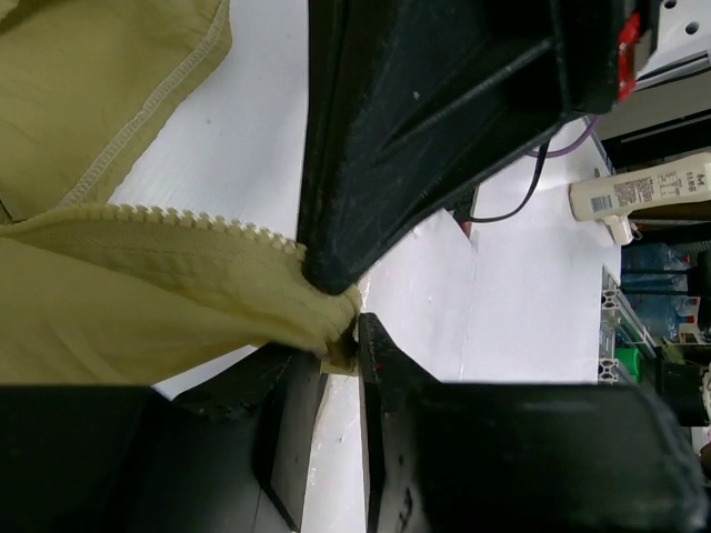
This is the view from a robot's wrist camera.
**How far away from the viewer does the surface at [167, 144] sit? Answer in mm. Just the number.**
233

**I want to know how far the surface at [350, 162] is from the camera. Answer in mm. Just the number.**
98

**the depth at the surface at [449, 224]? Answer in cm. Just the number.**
40.8

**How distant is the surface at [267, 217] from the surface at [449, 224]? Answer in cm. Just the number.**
19.7

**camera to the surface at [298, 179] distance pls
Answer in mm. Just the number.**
294

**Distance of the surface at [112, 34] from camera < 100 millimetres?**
no

